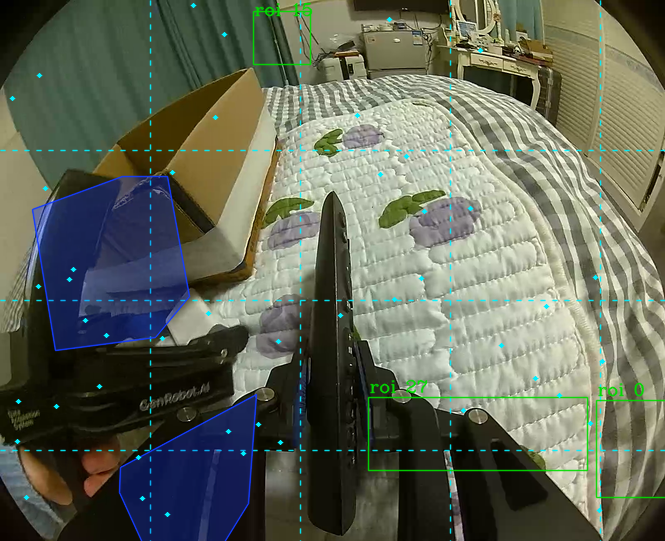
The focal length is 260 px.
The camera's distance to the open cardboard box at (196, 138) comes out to 119 mm.
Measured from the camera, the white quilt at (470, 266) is 118 mm away.
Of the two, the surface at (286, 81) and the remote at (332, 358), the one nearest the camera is the remote at (332, 358).
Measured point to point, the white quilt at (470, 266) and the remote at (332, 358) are 84 mm apart.
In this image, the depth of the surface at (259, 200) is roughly 212 mm.
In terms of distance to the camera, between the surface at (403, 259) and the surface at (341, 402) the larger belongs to the surface at (403, 259).
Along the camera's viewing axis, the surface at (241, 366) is 146 mm out.
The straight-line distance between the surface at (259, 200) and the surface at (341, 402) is 186 mm.
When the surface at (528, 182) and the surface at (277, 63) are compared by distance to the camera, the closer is the surface at (528, 182).
